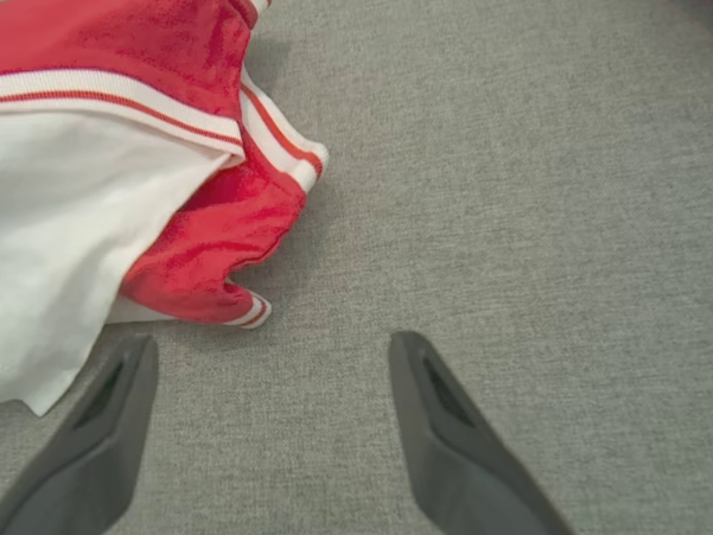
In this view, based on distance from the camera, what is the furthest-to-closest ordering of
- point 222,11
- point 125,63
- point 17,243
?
point 222,11, point 125,63, point 17,243

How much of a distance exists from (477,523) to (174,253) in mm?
121

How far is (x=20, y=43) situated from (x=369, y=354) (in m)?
0.149

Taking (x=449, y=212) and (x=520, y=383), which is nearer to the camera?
(x=520, y=383)

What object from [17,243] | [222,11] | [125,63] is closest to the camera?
[17,243]

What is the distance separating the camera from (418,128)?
0.750 ft

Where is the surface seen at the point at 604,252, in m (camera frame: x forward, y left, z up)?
(0.192, -0.074, 0.004)

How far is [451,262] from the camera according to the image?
7.69 inches

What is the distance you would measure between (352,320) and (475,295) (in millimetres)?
38

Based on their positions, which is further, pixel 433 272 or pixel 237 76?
pixel 237 76

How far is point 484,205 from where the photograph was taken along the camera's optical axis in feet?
0.676

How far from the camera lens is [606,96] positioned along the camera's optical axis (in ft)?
0.746

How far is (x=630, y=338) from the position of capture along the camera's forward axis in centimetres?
17.7

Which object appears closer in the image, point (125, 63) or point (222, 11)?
point (125, 63)

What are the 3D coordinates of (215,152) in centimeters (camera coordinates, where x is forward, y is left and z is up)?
(20.0, 4.9, 4.0)

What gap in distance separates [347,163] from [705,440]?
0.455 feet

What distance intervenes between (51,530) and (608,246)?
17.6 centimetres

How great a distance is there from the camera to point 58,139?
0.545 ft

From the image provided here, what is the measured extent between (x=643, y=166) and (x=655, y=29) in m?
0.071

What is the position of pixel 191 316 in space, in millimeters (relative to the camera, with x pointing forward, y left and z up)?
(168, 49, -14)

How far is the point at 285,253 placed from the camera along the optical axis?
0.666ft

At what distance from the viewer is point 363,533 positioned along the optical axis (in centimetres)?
15.8

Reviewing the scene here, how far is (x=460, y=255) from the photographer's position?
0.196 m
